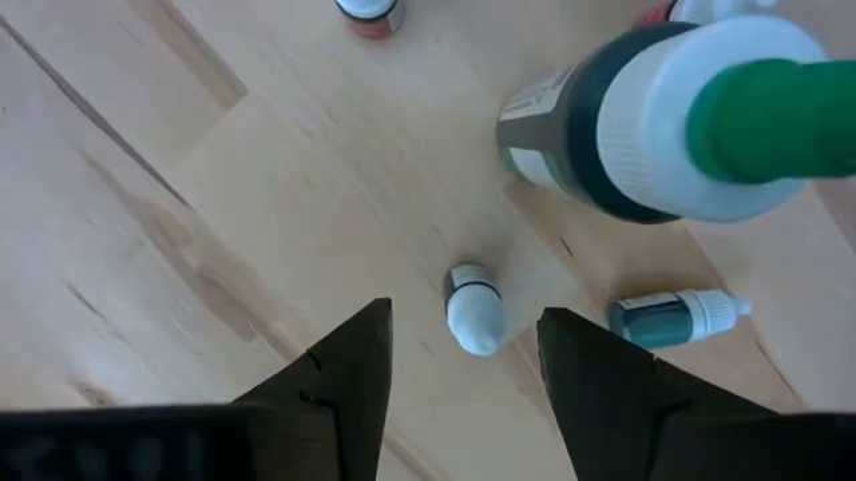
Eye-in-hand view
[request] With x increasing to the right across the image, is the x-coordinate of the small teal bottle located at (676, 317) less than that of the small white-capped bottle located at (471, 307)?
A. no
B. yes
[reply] A. no
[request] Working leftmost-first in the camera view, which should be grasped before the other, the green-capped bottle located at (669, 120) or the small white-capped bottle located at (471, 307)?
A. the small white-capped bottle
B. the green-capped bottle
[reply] A. the small white-capped bottle
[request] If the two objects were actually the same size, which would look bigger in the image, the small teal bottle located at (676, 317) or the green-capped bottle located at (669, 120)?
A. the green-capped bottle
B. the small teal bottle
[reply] A. the green-capped bottle
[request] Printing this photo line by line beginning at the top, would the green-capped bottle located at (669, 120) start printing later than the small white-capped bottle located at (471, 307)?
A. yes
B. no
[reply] B. no
